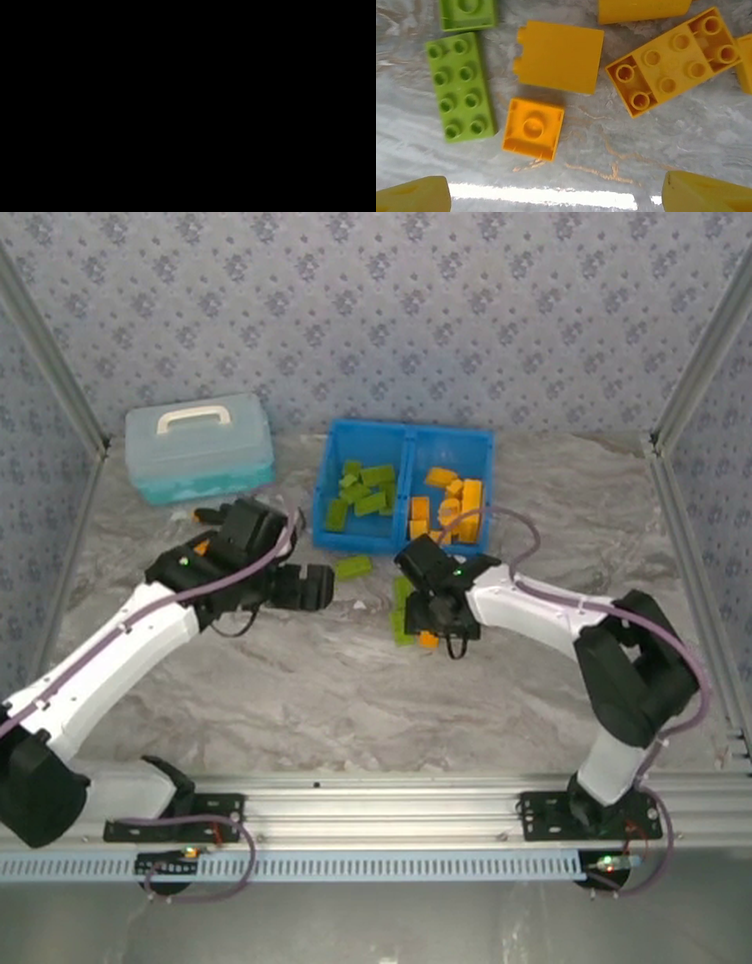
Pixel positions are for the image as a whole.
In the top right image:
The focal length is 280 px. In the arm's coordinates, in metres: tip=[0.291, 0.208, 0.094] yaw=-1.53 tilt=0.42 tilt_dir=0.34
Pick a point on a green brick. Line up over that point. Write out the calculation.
Green brick: pixel (461, 88)
Where the gripper would land: (572, 134)
Error right in the image ≈ -0.065 m
Error up in the image ≈ 0.030 m
Image right, in the arm's axes = (cos(yaw), sin(yaw)) = (cos(-1.53), sin(-1.53)) = (0.041, -0.999)
Image up, in the arm's axes = (-sin(yaw), cos(yaw)) = (0.999, 0.041)
Move = error right × image right + error up × image up = -0.065 × (0.041, -0.999) + 0.030 × (0.999, 0.041) = (0.027, 0.066) m
New position = tip + move = (0.291, 0.208) + (0.027, 0.066) = (0.318, 0.274) m
Distance to move = √(0.027² + 0.066²) = 0.071 m
Lined up before the move (within 0.02 m)? 0.071 ≥ 0.02, so no
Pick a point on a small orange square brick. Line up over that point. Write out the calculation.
Small orange square brick: pixel (532, 128)
Where the gripper would land: (572, 134)
Error right in the image ≈ -0.023 m
Error up in the image ≈ 0.006 m
Image right, in the arm's axes = (cos(yaw), sin(yaw)) = (cos(-1.53), sin(-1.53)) = (0.041, -0.999)
Image up, in the arm's axes = (-sin(yaw), cos(yaw)) = (0.999, 0.041)
Move = error right × image right + error up × image up = -0.023 × (0.041, -0.999) + 0.006 × (0.999, 0.041) = (0.005, 0.023) m
New position = tip + move = (0.291, 0.208) + (0.005, 0.023) = (0.296, 0.231) m
Distance to move = √(0.005² + 0.023²) = 0.024 m
Lined up before the move (within 0.02 m)? 0.024 ≥ 0.02, so no
